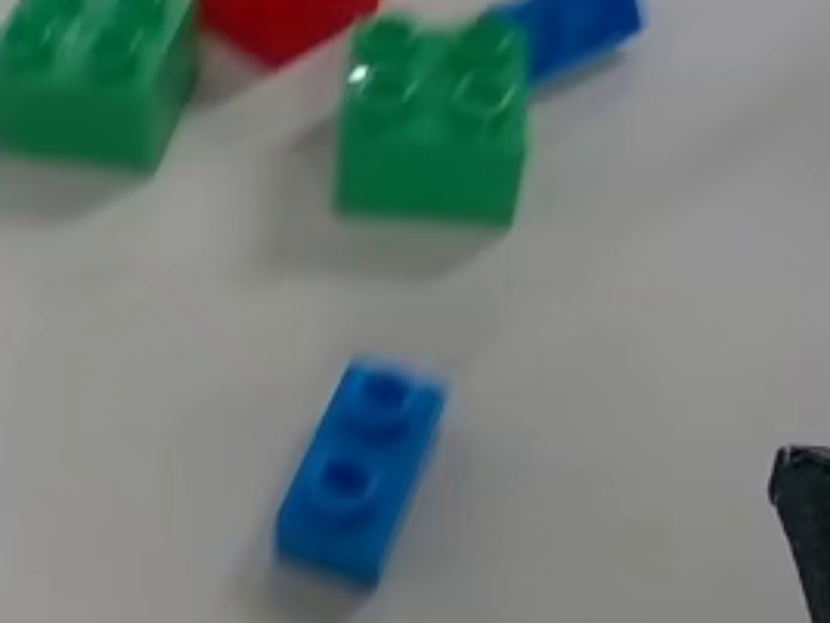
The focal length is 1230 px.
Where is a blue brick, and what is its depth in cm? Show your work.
Position in the image: (360, 469)
Edge pixels: (304, 450), (413, 493)
Size in pixels = sqrt((413 - 304)^2 + (493 - 450)^2) = 117 px
Actual size ≈ 1.7 cm
Depth = focal length * actual size / size in pixels = 1230 * 1.7 / 117 = 17.9 cm
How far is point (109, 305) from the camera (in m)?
0.206
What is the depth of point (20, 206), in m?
0.222
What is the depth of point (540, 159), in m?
0.224
